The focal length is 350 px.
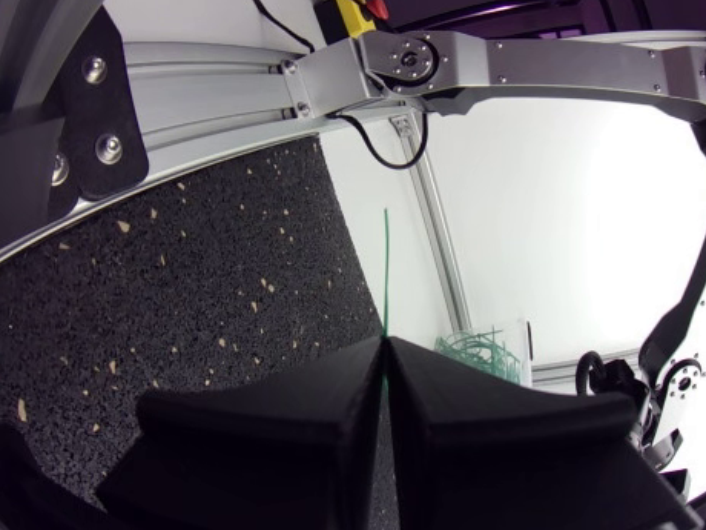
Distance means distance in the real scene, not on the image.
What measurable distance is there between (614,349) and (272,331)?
87.7 centimetres

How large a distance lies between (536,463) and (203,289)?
19.8 cm

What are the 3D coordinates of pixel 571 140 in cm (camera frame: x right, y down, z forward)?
(42.7, -24.6, 55.9)

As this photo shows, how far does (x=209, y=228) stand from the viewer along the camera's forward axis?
207mm

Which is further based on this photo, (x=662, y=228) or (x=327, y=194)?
(x=662, y=228)

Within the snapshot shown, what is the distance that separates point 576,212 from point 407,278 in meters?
0.40

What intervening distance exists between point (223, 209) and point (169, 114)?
3.05 inches

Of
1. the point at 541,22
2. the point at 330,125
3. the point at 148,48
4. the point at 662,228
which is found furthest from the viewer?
the point at 541,22

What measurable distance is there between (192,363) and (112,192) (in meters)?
0.10

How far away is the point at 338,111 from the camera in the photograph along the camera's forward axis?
29.7 centimetres

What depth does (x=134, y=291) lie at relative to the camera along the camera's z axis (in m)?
0.15

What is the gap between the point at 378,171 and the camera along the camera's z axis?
518mm

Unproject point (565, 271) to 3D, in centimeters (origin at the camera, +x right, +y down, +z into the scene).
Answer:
(47.3, 1.8, 67.9)

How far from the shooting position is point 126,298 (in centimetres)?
14.9

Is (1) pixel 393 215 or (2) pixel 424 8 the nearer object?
(1) pixel 393 215

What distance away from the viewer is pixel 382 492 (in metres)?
0.34

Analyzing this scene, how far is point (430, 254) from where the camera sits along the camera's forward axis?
71.2 centimetres

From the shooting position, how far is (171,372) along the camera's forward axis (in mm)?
166

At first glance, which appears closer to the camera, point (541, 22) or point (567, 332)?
point (567, 332)

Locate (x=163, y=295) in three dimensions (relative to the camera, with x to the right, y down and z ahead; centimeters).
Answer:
(-10.4, 1.7, 17.1)

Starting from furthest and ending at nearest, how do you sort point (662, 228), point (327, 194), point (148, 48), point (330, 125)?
point (662, 228) > point (327, 194) > point (330, 125) > point (148, 48)

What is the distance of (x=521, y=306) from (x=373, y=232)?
49.0 centimetres

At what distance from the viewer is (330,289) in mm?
326
